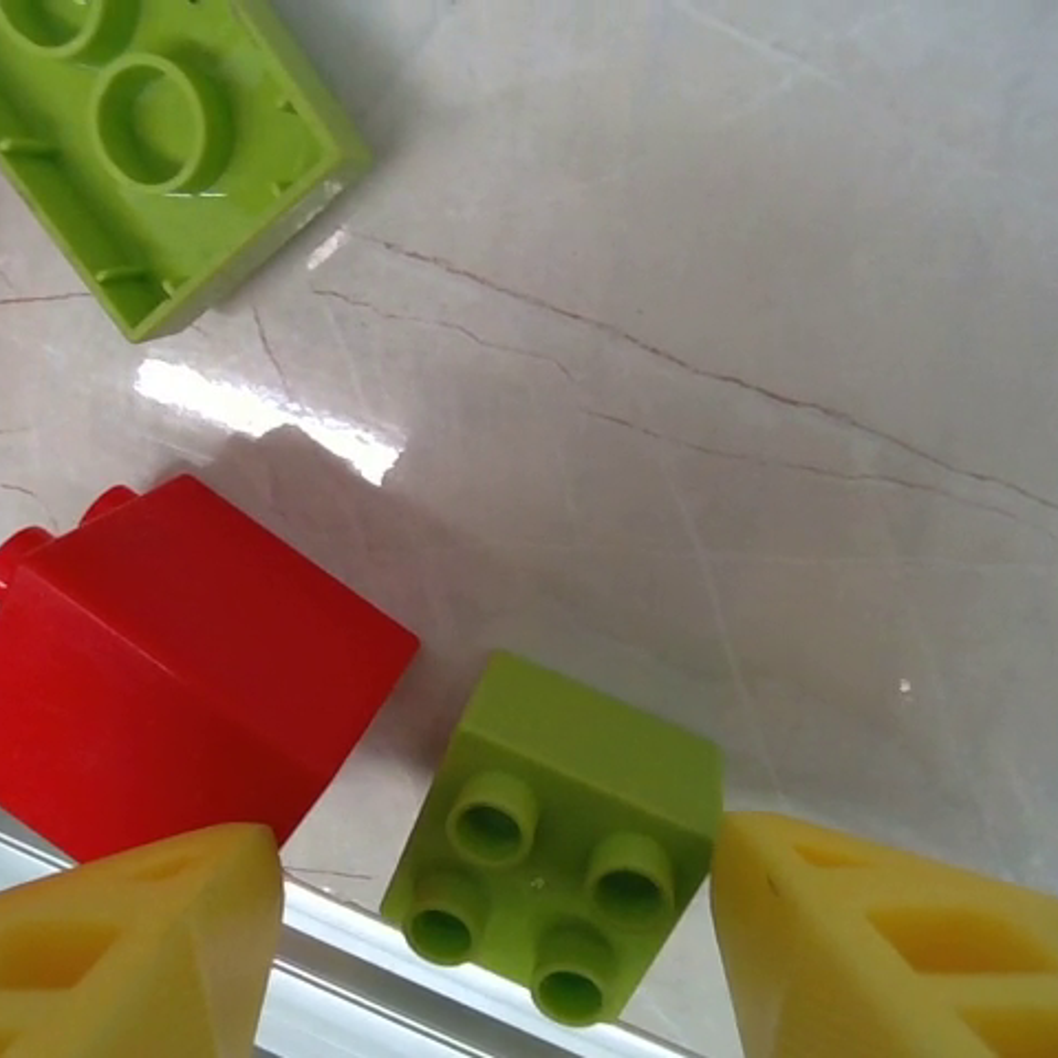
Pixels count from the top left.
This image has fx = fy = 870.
1. If a text caption were centered exactly between the small lime green brick near (558, 838) and the red square brick near (179, 684), on which side of the caption would the small lime green brick near (558, 838) be: right or left?
a: right b: left
a
2. When the small lime green brick near (558, 838) is pulled away from the red square brick near (179, 684), which side of the small lime green brick near (558, 838) goes first, right or left?
a: right b: left
a
3. Which side should I shove the flat lime green plate near (135, 133) from, right or left, so it slides out of the frame across the more distant side edge?
a: right b: left
b
